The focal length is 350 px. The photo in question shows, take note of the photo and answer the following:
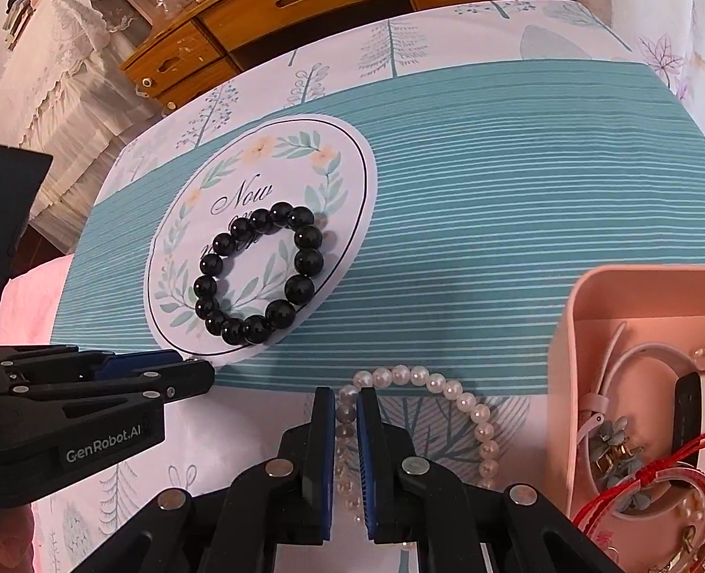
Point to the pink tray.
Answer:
(577,323)

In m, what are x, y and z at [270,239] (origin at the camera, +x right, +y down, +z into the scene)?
(-0.051, -0.030, 0.209)

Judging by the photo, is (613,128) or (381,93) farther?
(381,93)

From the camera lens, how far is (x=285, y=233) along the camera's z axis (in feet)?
0.68

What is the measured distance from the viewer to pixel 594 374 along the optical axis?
0.11 m

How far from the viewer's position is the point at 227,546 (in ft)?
0.15

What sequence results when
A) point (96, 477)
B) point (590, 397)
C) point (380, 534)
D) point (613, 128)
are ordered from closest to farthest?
1. point (380, 534)
2. point (590, 397)
3. point (613, 128)
4. point (96, 477)

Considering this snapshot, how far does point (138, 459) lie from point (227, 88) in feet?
1.31

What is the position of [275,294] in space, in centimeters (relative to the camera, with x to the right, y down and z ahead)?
(-4.3, 0.4, 19.0)

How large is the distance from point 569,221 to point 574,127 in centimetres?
7.2

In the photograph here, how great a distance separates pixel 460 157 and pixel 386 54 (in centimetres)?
15.5

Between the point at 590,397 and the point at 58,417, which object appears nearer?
the point at 58,417

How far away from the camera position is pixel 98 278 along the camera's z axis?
30.1 cm

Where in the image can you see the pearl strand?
(446, 386)

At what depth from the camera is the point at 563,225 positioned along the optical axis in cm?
14.2

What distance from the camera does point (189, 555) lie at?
1.92 inches

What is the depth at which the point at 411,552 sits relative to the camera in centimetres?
11.0

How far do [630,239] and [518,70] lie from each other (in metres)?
0.15

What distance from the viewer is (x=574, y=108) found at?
0.17 metres
